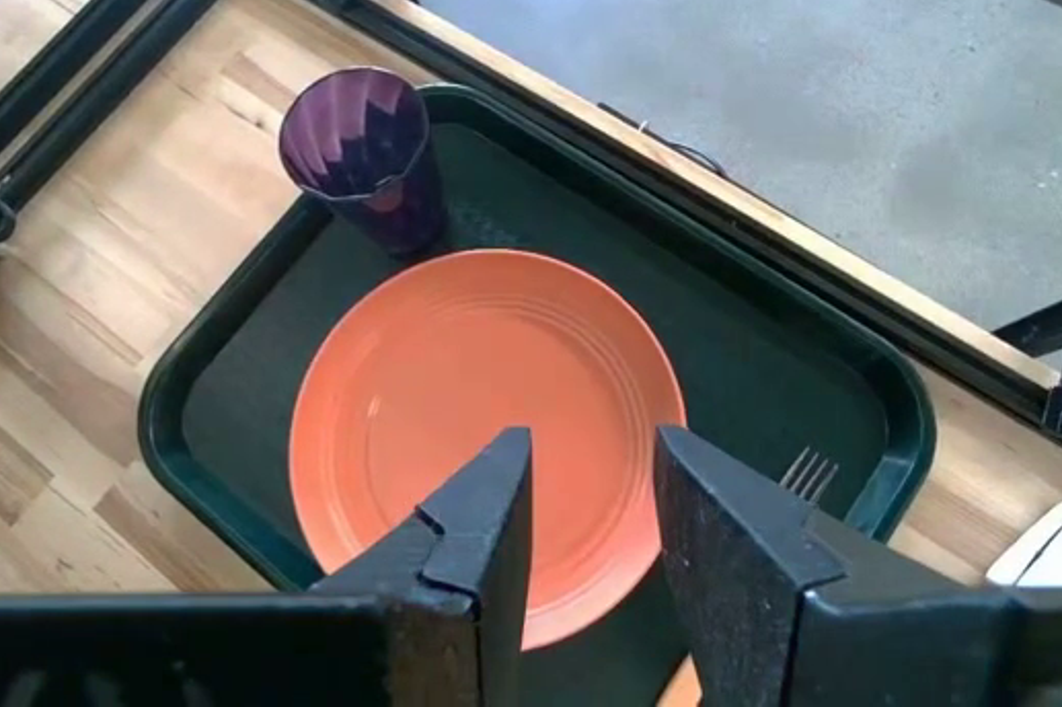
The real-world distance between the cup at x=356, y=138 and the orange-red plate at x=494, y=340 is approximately 16.1cm.
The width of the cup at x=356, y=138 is 10.7cm.
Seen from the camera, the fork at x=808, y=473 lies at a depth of 42.6cm.
